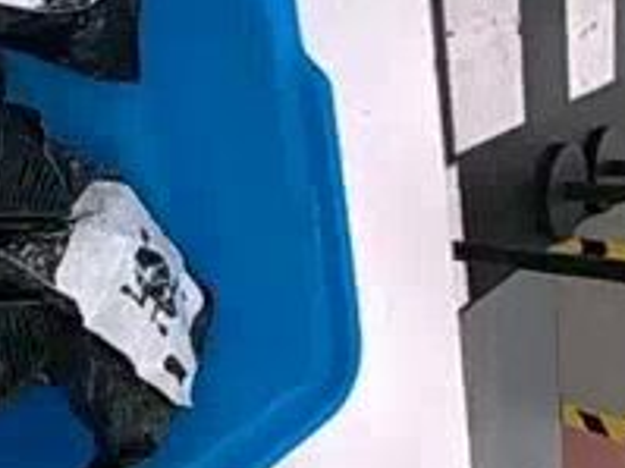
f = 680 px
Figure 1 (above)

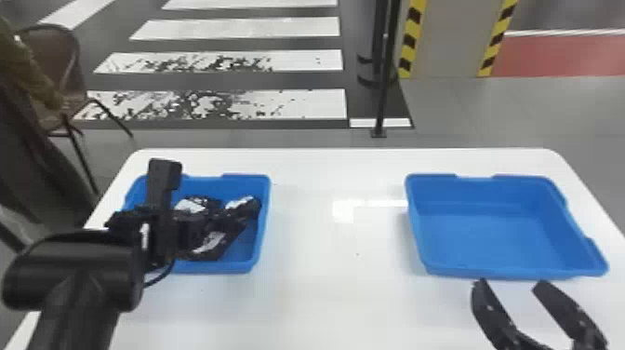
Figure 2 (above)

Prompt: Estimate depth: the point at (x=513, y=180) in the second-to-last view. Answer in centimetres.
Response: 212.9cm.

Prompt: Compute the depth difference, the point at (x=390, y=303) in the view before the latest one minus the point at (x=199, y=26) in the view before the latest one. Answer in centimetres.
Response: 16.8cm.

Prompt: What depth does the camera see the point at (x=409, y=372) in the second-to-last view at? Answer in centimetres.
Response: 41.5cm.

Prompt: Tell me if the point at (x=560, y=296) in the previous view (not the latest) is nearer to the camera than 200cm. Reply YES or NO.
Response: NO.

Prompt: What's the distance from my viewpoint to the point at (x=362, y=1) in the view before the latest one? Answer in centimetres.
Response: 34.8cm.

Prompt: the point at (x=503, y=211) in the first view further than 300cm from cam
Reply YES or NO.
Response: NO.

